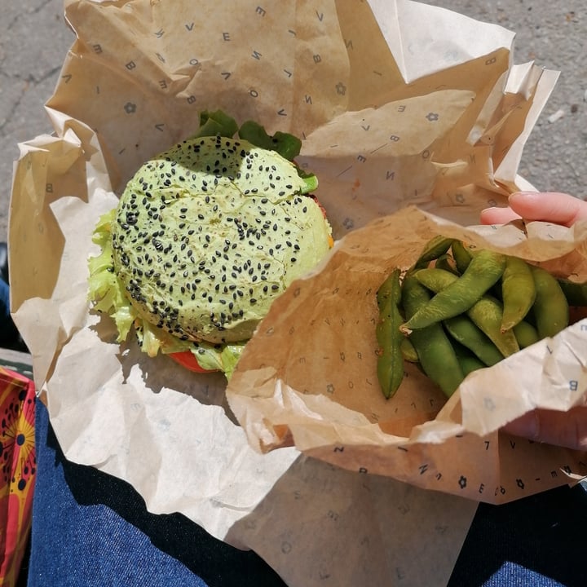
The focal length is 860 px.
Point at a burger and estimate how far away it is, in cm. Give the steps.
Location: (206, 243)
Endpoints: (121, 341), (292, 135)
Span in pixels = sqrt((292 - 121)**2 + (341 - 135)**2) = 268 px
Physical span ~ 13.2 cm
Depth = focal length * physical span / span in pixels = 860 * 13.2 / 268 = 42.4 cm
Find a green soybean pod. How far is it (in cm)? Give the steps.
Location: (390, 337)
Endpoints: (390, 397), (391, 271)
Span in pixels = sqrt((391 - 390)**2 + (397 - 271)**2) = 126 px
Physical span ~ 5.9 cm
Depth = focal length * physical span / span in pixels = 860 * 5.9 / 126 = 40.3 cm
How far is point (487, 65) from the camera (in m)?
0.407
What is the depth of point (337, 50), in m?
0.428
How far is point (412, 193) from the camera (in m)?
0.460
